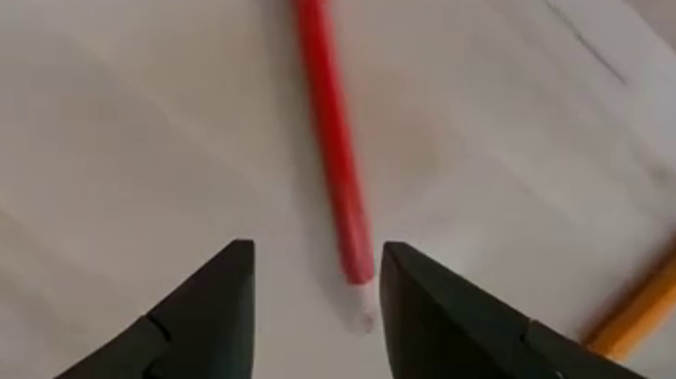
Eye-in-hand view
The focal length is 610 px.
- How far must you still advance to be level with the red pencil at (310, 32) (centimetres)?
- Estimated 4.1 cm.
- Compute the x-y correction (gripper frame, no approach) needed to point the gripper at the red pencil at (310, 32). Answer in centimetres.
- You'd move 0.2 cm to the left and 3.7 cm up.
